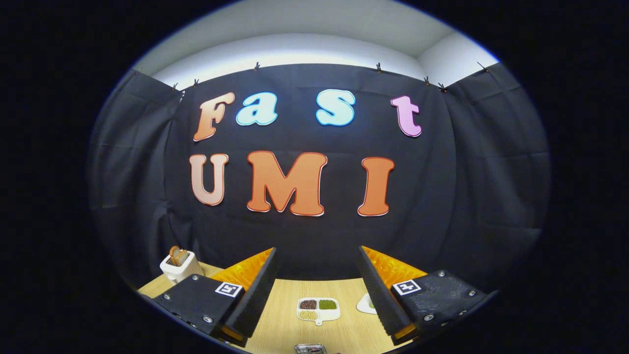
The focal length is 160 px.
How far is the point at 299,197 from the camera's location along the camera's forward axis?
26.76 inches

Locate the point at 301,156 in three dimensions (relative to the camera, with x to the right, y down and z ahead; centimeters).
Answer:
(-7.1, -13.1, 66.3)

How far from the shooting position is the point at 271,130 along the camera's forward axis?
2.173 feet

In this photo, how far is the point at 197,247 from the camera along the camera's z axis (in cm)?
78.4

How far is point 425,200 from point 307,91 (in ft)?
2.71

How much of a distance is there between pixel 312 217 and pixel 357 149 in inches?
15.09

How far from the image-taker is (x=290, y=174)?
0.67 m

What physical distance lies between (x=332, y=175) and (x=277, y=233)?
0.40 meters

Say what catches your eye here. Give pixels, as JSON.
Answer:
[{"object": "cutlery holder", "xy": [310, 349]}, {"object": "divided white dish", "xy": [318, 309]}]

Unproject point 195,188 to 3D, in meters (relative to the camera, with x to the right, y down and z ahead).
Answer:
(-0.691, 0.030, 0.717)

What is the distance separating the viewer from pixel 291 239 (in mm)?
699

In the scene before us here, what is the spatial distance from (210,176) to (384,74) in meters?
1.10

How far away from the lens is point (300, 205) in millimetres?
683

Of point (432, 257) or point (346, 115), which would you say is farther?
point (432, 257)

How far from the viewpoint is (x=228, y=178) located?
0.69 meters

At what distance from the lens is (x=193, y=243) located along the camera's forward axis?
2.622ft
